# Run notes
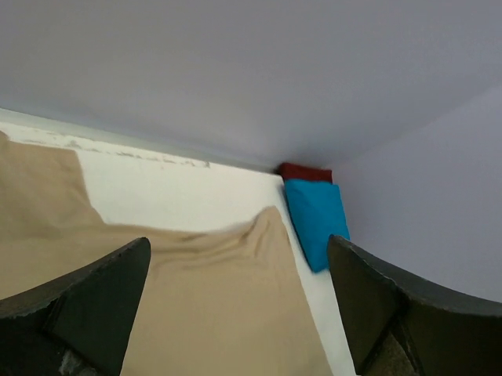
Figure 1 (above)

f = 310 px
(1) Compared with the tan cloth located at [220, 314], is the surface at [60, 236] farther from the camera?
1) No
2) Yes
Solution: 1)
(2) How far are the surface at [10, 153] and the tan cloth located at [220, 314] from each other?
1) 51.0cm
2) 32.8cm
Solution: 2)
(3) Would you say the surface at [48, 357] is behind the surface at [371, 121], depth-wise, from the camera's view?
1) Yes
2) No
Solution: 2)
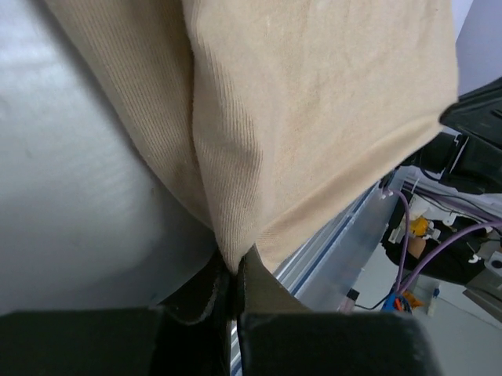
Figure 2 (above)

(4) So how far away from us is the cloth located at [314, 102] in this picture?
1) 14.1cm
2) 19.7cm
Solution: 1)
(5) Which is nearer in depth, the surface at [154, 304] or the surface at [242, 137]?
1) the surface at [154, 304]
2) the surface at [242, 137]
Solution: 2)
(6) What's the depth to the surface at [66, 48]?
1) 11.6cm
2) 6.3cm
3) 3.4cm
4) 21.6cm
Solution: 2)
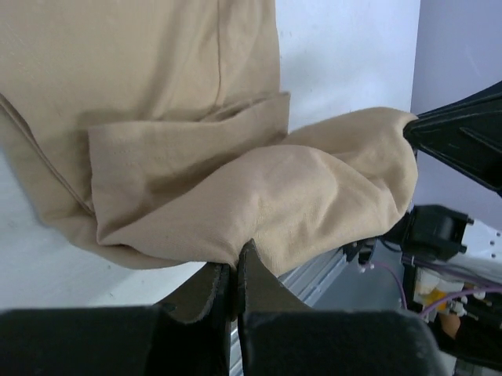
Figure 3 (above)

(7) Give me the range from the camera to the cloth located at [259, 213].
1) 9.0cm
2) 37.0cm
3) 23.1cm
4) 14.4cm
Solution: 4)
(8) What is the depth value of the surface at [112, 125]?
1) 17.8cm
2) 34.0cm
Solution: 1)
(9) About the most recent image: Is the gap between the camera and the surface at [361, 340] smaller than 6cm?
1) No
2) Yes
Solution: 2)
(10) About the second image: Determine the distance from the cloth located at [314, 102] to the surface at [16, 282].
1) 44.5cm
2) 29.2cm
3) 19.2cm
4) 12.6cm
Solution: 4)
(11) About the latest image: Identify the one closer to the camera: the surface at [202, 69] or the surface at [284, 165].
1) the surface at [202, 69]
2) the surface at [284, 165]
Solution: 2)
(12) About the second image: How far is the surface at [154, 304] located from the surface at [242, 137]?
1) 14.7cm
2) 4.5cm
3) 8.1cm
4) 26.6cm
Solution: 3)
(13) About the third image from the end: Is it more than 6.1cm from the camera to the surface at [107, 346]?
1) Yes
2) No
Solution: 1)
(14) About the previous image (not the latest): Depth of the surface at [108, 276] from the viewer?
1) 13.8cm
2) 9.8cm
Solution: 2)
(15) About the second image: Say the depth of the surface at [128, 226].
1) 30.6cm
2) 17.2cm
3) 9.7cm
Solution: 3)
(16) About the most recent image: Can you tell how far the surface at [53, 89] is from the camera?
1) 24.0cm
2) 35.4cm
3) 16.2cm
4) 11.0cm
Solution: 3)
